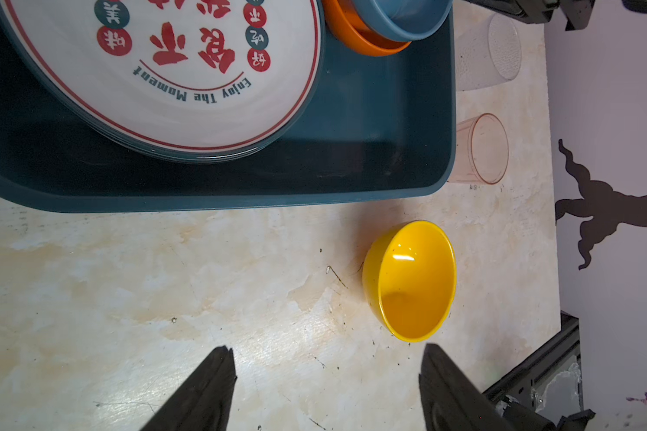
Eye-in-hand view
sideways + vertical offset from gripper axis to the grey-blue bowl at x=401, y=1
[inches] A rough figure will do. right 3, then up 5
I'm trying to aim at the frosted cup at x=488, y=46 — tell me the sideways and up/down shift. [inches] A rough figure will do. right 7, then up 3
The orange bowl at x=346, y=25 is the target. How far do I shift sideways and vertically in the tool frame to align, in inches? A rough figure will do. right 1, then up 4
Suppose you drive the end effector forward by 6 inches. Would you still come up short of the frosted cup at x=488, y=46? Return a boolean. True
